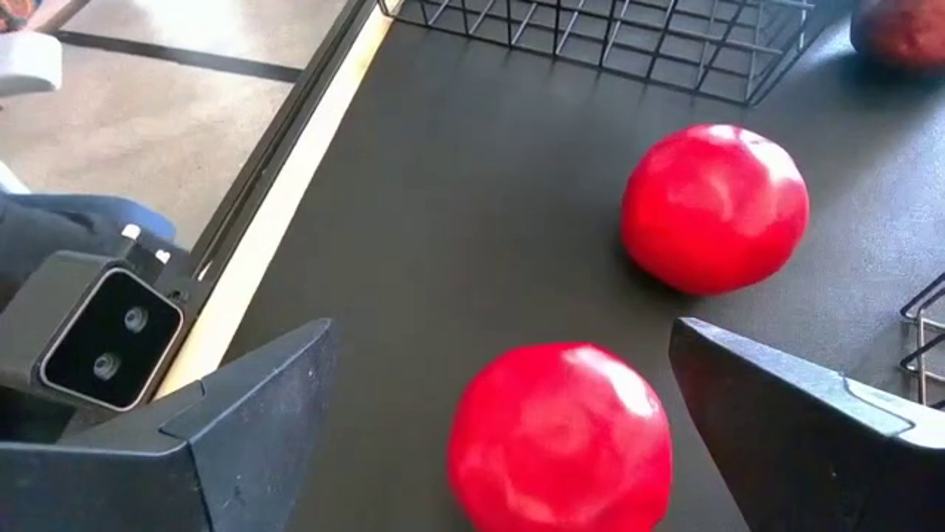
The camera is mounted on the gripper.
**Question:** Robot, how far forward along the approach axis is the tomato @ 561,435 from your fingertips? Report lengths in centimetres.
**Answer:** It's 1.0 centimetres.

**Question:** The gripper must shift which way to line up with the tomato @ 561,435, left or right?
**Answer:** Right, judging by the image.

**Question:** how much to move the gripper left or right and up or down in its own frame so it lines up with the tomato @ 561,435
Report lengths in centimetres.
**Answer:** Move the gripper 1.4 centimetres right and 3.3 centimetres down.

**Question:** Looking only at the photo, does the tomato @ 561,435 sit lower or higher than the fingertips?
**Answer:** In the photo, the tomato @ 561,435 appears lower than the fingertips.

